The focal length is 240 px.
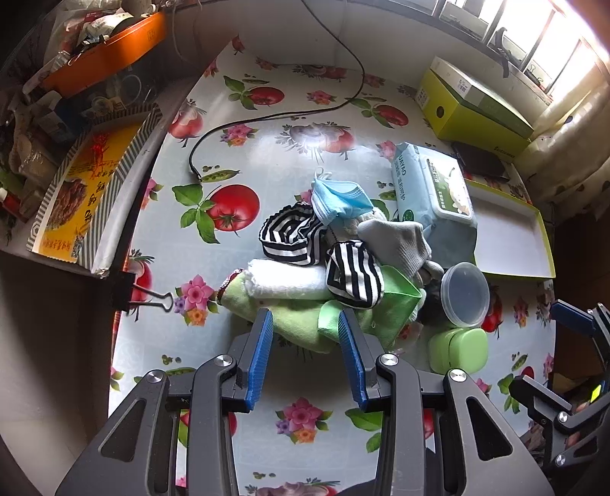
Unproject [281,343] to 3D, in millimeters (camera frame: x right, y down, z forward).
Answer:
(-23, 92, 233)

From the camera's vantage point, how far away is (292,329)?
191 mm

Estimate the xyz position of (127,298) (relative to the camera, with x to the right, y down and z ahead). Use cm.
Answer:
(-22.1, 5.3, 23.0)

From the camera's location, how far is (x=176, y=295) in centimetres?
24.0

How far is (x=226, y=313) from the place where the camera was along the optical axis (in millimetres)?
239

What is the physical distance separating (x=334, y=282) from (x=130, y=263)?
256 mm

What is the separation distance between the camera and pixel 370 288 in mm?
180

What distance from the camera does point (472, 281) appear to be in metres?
0.209

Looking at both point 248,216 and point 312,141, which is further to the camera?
point 312,141

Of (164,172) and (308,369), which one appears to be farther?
(164,172)

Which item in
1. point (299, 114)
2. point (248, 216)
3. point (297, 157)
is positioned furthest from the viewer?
point (299, 114)

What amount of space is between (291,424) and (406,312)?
0.167 metres

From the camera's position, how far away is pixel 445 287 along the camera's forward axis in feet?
0.674

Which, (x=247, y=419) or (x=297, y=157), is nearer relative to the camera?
(x=247, y=419)

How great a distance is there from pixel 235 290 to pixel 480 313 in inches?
10.06

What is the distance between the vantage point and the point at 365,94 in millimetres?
394

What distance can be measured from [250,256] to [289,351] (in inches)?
4.47

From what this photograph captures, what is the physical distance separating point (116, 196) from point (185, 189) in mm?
137

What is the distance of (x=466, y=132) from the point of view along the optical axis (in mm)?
338

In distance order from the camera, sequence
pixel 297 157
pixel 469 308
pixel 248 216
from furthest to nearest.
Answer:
1. pixel 297 157
2. pixel 248 216
3. pixel 469 308

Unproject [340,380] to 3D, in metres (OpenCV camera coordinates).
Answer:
(0.039, 0.133, 0.224)

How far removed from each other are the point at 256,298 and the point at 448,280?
0.188 metres

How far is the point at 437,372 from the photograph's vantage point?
0.699ft
